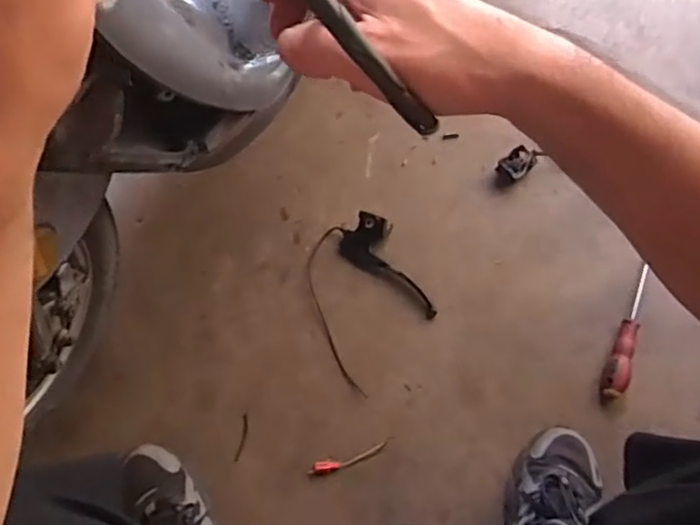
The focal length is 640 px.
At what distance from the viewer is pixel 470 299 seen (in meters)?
0.916

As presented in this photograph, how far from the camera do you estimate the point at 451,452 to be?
85.1 cm

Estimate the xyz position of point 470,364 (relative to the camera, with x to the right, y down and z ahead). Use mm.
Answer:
(168, 142, 886)

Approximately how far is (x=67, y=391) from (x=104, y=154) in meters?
0.490

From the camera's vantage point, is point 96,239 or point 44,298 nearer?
point 44,298

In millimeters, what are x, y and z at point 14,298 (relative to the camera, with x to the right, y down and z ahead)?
(-143, 15, 283)

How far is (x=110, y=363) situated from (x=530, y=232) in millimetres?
619

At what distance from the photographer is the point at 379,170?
1.001 meters

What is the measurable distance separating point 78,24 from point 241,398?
2.299 ft

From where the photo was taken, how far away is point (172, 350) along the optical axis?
903mm

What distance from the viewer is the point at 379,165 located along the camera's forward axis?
100.4 centimetres

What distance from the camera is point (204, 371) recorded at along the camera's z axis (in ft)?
2.943

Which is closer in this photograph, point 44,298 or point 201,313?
point 44,298

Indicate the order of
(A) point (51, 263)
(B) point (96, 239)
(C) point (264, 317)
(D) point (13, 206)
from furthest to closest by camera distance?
(C) point (264, 317) > (B) point (96, 239) > (A) point (51, 263) > (D) point (13, 206)

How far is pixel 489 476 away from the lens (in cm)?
83.7

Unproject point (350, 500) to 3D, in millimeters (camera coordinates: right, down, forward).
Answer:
(1, 305, 826)

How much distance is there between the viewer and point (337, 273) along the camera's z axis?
3.062ft

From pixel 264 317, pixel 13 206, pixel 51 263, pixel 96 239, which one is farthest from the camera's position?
pixel 264 317

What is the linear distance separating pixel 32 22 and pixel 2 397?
0.161 m

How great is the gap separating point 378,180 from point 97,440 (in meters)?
0.536

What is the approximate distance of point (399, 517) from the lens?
32.20 inches

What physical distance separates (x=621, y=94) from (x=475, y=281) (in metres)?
0.675

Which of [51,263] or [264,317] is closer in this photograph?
[51,263]
